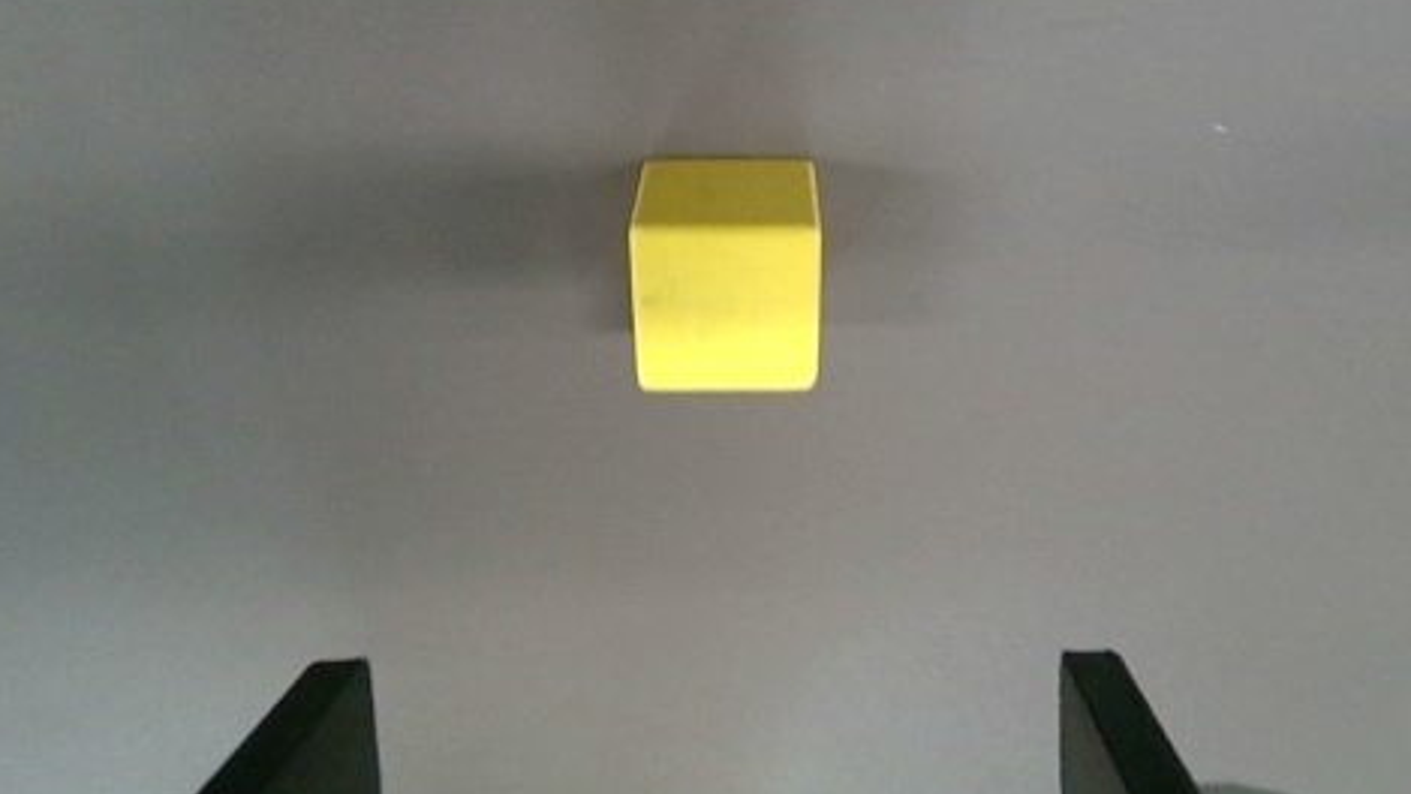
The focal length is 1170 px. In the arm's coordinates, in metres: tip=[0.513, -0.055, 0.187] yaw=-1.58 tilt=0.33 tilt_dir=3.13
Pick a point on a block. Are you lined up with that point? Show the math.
Block: at (726, 275)
Spot straight below the gripper: (746, 244)
Offset right in the picture ≈ -0.006 m
Offset up in the picture ≈ -0.008 m
Picture right, in the arm's axes = (cos(yaw), sin(yaw)) = (cos(-1.58), sin(-1.58)) = (-0.009, -1.000)
Picture up, in the arm's axes = (-sin(yaw), cos(yaw)) = (1.000, -0.009)
Move = offset right × picture right + offset up × picture up = -0.006 × (-0.009, -1.000) + (-0.008) × (1.000, -0.009) = (-0.008, 0.006) m
New position = tip + move = (0.513, -0.055) + (-0.008, 0.006) = (0.505, -0.049) m
Length of the move = √((-0.008)² + 0.006²) = 0.010 m
Lined up (within 0.02 m)? 0.010 < 0.02, so yes
